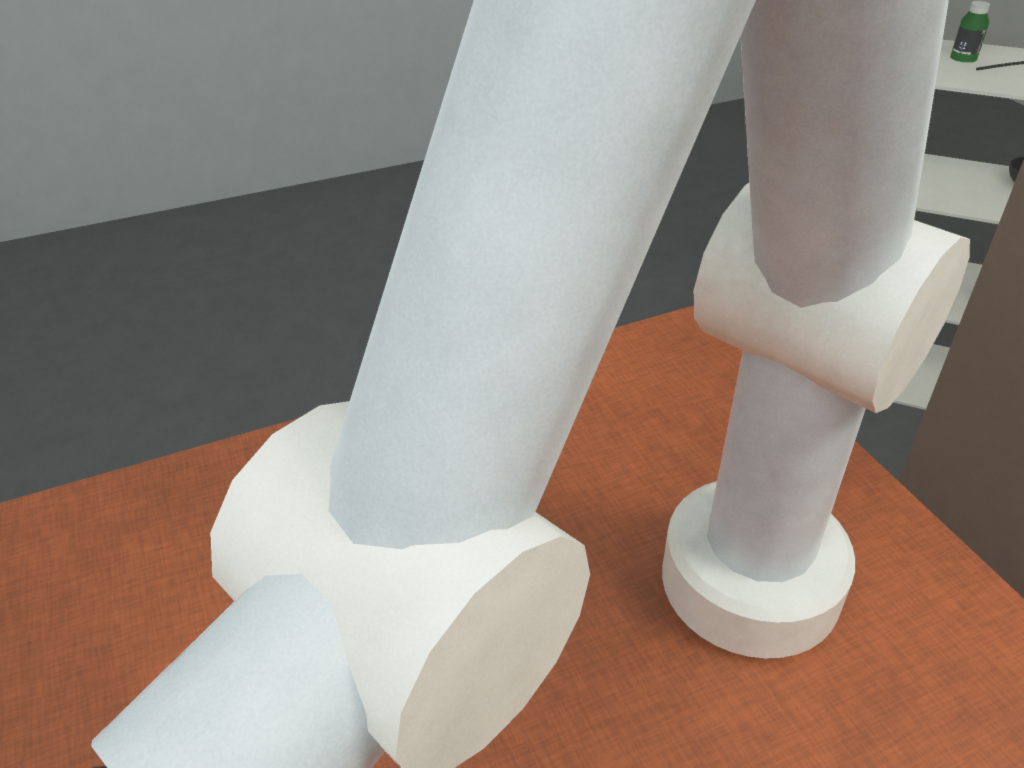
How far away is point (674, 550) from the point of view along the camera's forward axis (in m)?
0.39

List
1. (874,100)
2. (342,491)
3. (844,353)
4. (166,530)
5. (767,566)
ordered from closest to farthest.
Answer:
(342,491)
(874,100)
(844,353)
(767,566)
(166,530)

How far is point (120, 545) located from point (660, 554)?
272mm

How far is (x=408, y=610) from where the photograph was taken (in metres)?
0.17

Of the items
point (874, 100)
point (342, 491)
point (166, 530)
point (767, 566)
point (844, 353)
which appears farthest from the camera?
point (166, 530)

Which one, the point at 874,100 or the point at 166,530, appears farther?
the point at 166,530

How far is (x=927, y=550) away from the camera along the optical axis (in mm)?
430

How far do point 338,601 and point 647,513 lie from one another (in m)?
0.29

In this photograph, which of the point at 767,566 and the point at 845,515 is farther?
the point at 845,515

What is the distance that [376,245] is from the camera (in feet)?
8.04

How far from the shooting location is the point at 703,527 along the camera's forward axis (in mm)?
398

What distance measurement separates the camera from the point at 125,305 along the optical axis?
2246 mm

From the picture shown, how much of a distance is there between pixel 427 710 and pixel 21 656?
300mm

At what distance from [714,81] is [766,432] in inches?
7.60

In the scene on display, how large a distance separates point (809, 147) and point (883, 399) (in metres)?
0.11

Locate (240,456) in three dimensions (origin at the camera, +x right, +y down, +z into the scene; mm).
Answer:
(-152, 41, 488)

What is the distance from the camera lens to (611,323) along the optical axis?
175 mm

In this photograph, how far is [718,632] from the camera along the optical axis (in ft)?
1.25

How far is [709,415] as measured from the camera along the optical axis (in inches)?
19.98

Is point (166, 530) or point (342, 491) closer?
point (342, 491)

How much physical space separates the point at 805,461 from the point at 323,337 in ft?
6.21

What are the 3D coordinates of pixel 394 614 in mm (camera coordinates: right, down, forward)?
(-24, 47, 176)

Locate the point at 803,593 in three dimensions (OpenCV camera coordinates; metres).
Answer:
(0.124, 0.089, 0.370)
